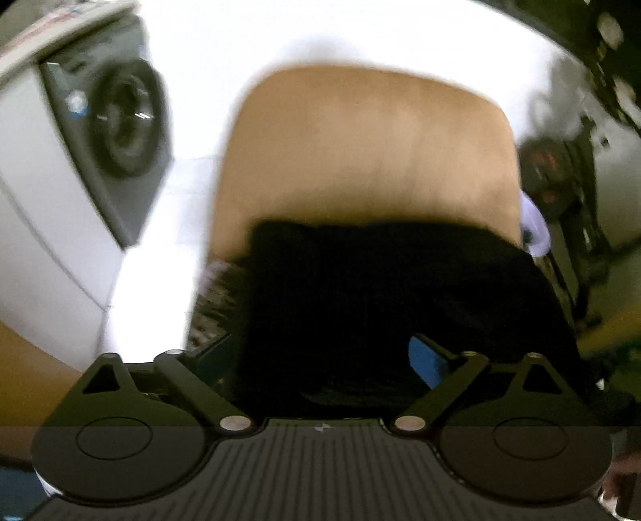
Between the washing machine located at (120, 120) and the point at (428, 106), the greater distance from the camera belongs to the washing machine located at (120, 120).
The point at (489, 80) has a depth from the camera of 1075 mm.
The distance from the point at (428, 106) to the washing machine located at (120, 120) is 1069 mm.
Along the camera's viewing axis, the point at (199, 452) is 48 mm out.
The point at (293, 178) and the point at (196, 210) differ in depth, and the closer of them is the point at (293, 178).
